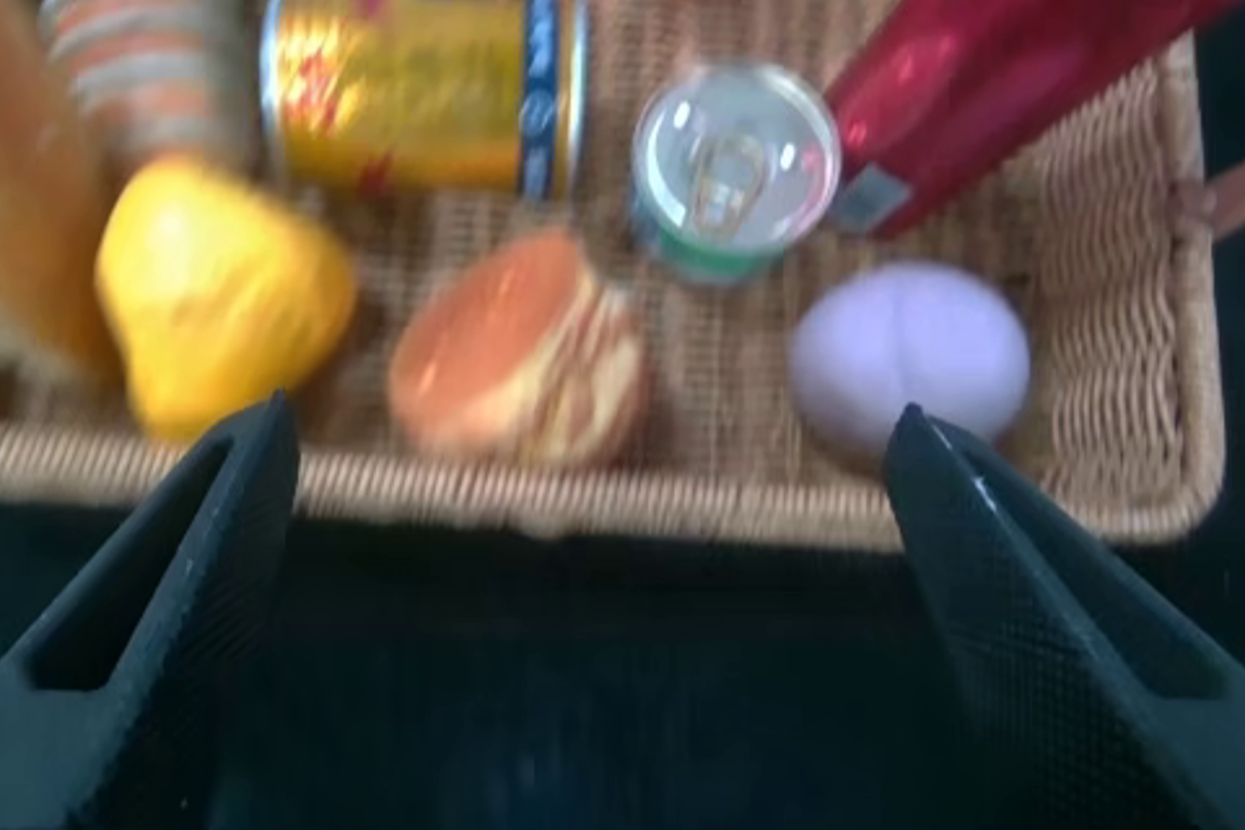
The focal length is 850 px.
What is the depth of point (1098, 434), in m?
0.27
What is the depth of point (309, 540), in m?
0.29
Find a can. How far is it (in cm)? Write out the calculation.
Position in the image: (737, 138)
Edge pixels: (735, 66), (735, 281)
Apparent size = 281 - 66 = 215 px
Real size: about 6.8 cm
Distance = focal length * real size / apparent size = 850 * 6.8 / 215 = 26.9 cm
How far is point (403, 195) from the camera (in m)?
0.30
